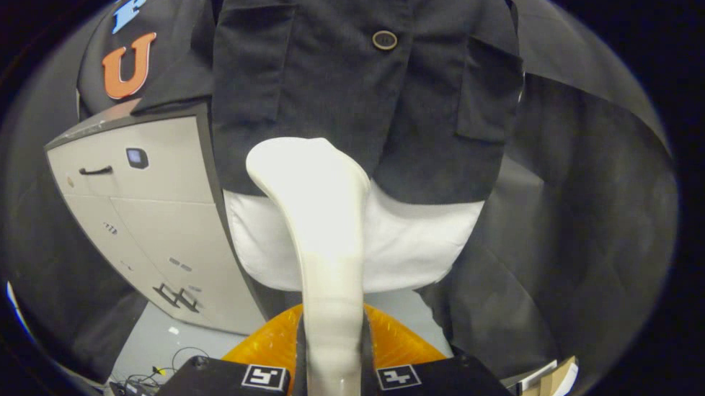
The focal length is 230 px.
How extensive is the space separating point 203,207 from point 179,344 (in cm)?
93.2

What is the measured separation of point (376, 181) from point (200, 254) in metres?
0.34

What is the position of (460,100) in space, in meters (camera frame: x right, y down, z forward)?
(0.114, -0.119, 0.202)

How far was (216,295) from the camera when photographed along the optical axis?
438mm

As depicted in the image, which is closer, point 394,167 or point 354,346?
point 354,346

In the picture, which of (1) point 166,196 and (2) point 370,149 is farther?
(1) point 166,196

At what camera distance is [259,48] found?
0.505 feet

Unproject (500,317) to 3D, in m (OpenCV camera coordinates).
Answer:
(0.643, 0.554, 0.696)

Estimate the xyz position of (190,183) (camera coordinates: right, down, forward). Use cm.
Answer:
(-20.9, -2.5, 24.8)

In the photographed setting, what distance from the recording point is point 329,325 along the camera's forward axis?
0.318ft

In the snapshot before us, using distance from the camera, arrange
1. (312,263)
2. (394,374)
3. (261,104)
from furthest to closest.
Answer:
(261,104), (312,263), (394,374)

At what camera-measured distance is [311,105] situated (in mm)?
198

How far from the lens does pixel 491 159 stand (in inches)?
9.70

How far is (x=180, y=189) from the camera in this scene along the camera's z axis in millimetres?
251

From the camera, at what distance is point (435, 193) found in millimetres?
261

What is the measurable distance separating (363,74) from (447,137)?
11.3 centimetres

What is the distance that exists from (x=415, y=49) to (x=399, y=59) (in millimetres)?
24

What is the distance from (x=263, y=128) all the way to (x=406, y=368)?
225 millimetres

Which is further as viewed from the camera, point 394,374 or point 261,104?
point 261,104

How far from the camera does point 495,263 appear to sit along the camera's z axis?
0.78 m

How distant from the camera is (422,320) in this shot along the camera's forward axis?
40.98 inches

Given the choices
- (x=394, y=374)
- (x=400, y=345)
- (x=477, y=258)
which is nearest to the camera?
(x=394, y=374)

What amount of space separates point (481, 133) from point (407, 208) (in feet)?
0.45
